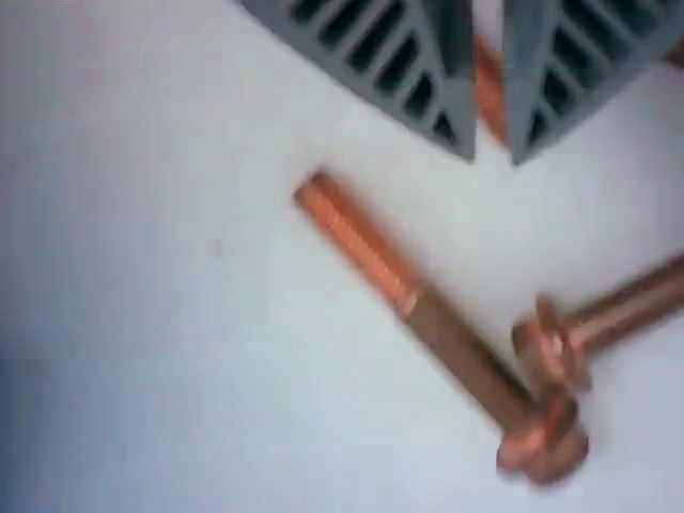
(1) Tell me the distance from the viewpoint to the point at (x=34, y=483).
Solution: I'd estimate 0.16 m.
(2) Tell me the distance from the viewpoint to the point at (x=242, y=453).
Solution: I'd estimate 0.17 m.
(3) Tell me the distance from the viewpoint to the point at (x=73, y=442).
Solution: I'd estimate 0.16 m.
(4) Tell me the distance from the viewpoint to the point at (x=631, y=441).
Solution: I'd estimate 0.18 m.
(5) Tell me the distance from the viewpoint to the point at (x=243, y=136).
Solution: I'd estimate 0.21 m.
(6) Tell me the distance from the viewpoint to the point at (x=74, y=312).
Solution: I'd estimate 0.18 m.
